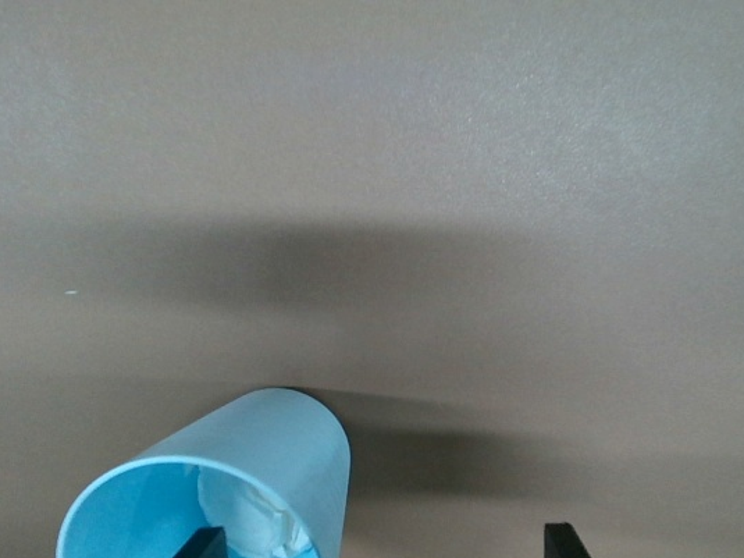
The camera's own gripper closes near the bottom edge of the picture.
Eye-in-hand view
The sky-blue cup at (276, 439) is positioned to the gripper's left.
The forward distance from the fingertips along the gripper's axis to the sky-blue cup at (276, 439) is 9 millimetres.
